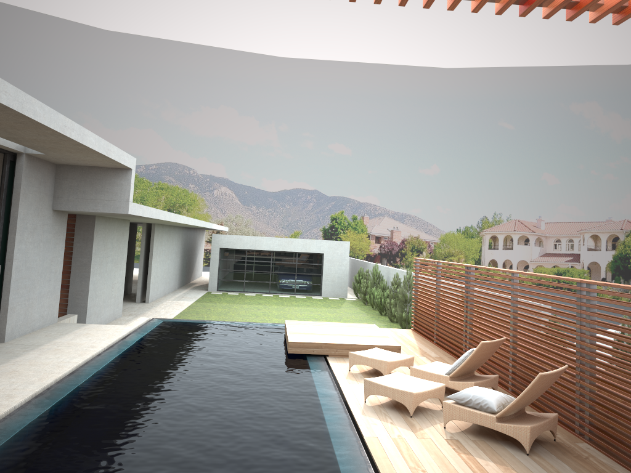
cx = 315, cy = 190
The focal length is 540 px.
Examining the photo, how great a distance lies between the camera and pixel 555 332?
6675 millimetres

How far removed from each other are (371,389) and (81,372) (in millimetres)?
4093

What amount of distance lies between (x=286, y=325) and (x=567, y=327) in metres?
6.07

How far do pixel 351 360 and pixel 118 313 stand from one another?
32.9ft

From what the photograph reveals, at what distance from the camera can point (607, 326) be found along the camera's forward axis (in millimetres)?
5643

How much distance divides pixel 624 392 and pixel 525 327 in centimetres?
229

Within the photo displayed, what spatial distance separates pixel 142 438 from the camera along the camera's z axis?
5339 millimetres

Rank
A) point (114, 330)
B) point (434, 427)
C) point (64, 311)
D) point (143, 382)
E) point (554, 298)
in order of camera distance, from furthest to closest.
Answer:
1. point (64, 311)
2. point (114, 330)
3. point (143, 382)
4. point (554, 298)
5. point (434, 427)

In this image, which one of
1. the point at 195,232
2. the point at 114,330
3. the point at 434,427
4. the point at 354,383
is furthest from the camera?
the point at 195,232

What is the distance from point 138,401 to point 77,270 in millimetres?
7941

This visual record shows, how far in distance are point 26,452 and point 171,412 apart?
63.5 inches

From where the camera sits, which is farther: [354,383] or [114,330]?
[114,330]

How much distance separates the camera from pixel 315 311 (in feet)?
68.3

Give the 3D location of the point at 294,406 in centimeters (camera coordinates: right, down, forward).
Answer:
(-25, 263, 663)

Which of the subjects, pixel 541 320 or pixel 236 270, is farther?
pixel 236 270

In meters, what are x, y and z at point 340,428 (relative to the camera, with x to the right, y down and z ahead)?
(0.27, 2.60, 5.95)

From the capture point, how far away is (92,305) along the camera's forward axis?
1376cm

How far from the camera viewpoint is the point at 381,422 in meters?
6.18

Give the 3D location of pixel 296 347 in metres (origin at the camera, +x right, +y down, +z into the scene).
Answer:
(-0.33, 2.73, 9.51)

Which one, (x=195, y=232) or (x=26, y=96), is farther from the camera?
(x=195, y=232)

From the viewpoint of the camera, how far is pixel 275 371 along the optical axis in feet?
27.3

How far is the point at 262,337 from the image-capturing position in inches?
439

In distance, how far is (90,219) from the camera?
1360 cm
